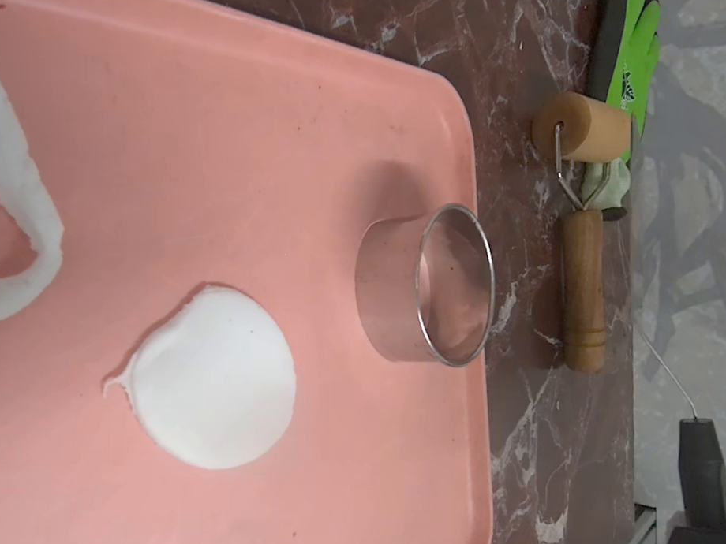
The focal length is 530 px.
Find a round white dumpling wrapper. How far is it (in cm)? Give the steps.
Pixel: (214, 378)
Opposite edges: (158, 445), (276, 323)
Size in the image = sqrt((276 - 158)^2 + (445 - 323)^2) = 170 px
True size: about 6.2 cm
Distance from the camera = focal length * true size / size in the image = 530 * 6.2 / 170 = 19.3 cm
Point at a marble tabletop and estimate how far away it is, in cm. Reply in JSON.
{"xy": [563, 453], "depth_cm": 43.3}
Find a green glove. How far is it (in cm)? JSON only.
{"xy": [632, 35], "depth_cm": 46.1}
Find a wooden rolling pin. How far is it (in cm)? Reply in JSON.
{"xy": [581, 272], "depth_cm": 40.3}
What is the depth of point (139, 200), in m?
0.173
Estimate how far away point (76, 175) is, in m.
0.159
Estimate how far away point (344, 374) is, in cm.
24.4
